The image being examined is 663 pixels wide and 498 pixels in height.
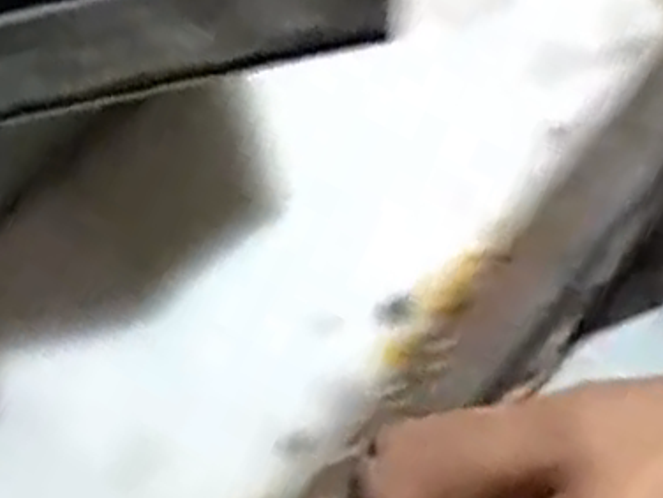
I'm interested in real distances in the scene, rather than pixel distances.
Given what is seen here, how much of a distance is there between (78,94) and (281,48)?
7.3 cm

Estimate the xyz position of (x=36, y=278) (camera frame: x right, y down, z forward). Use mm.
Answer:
(-117, 12, 468)

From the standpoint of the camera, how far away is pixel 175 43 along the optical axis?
1.339 ft

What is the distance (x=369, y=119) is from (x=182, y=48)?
10.7 centimetres

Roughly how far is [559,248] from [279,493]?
0.165m

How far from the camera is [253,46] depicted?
422 mm

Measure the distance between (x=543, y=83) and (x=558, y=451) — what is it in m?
0.280

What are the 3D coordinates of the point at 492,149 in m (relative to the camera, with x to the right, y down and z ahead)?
(0.068, -0.041, 0.510)

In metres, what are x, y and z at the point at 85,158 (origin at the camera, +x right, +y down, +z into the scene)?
(-0.097, -0.036, 0.470)

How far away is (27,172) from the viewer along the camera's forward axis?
1.520 feet

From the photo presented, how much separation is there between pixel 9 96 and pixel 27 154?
2.08 inches

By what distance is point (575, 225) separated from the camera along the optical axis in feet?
1.681

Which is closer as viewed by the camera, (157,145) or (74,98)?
(74,98)

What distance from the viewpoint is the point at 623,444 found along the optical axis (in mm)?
252

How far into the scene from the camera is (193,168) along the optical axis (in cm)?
48.0

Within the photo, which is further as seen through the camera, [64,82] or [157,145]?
[157,145]

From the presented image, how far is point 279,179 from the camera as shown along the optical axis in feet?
1.606

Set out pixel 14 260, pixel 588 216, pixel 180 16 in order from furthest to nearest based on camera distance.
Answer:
1. pixel 588 216
2. pixel 14 260
3. pixel 180 16

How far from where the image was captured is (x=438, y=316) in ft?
1.529

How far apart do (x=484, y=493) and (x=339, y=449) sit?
19.0cm

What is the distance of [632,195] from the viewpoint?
0.523 m

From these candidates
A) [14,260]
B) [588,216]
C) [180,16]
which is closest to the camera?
[180,16]
